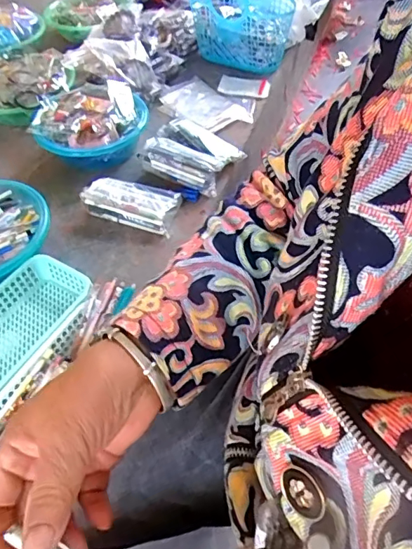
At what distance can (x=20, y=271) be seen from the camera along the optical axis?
2.619 ft

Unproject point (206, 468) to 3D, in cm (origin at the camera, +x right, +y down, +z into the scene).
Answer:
(0.1, 16.3, 42.6)

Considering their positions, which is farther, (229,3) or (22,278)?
(229,3)

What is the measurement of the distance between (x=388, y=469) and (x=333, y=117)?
9.01 inches

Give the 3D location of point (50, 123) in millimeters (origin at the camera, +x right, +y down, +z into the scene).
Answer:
(-313, -308, 984)

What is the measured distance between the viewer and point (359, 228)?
0.547 feet

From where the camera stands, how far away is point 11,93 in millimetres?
1052

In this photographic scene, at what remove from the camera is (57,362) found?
68.6cm

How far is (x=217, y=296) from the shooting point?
0.325 metres

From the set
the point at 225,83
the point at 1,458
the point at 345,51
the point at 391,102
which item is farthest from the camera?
the point at 345,51

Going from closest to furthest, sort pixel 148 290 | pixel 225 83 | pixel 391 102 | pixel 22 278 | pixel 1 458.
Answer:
1. pixel 391 102
2. pixel 1 458
3. pixel 148 290
4. pixel 22 278
5. pixel 225 83

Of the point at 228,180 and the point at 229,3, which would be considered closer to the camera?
the point at 228,180

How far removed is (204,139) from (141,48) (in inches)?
13.24

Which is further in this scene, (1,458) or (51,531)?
(1,458)

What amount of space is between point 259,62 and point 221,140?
302 mm

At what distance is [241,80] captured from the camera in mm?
1173

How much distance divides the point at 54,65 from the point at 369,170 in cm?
113.4

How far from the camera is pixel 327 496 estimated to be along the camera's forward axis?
0.708 ft

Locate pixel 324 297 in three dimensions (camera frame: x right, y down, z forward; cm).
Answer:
(4.4, 0.9, 17.8)

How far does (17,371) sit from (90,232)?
29.5 centimetres

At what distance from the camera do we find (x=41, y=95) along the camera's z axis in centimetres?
105.5

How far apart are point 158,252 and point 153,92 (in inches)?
18.28

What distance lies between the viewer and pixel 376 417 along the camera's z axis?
0.492 ft
